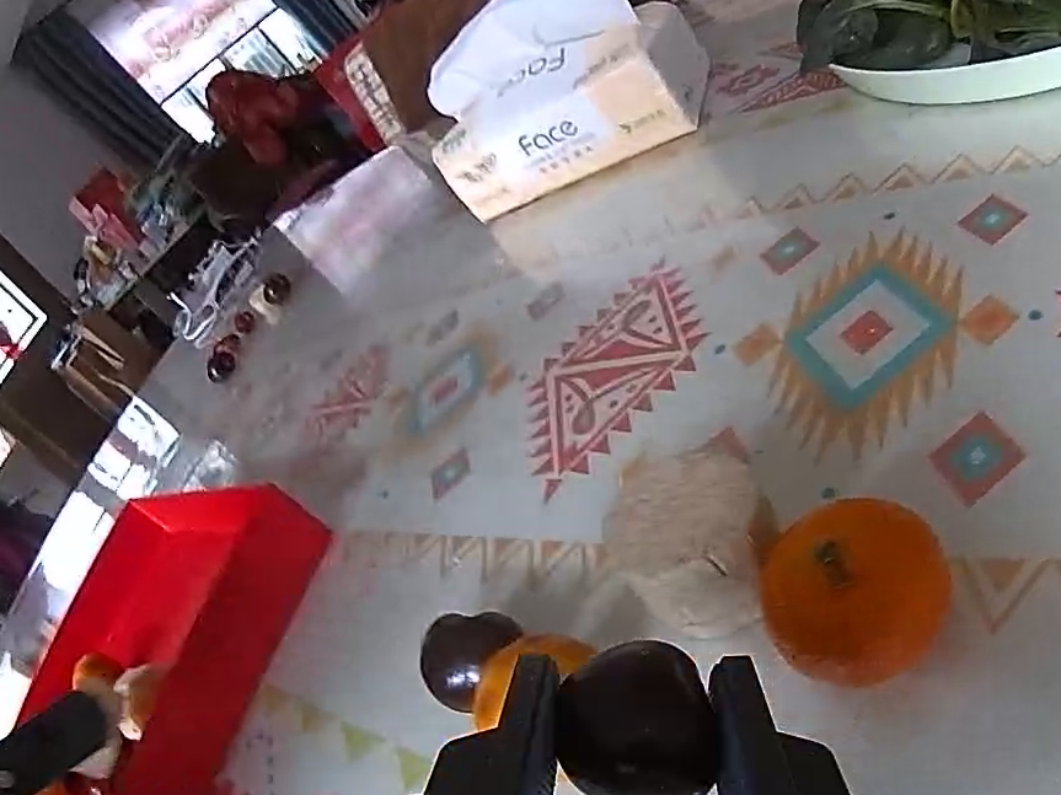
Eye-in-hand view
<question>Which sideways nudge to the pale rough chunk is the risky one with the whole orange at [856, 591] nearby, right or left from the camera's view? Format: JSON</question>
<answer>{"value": "right"}</answer>
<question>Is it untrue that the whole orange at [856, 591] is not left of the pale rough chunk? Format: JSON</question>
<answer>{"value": "no"}</answer>
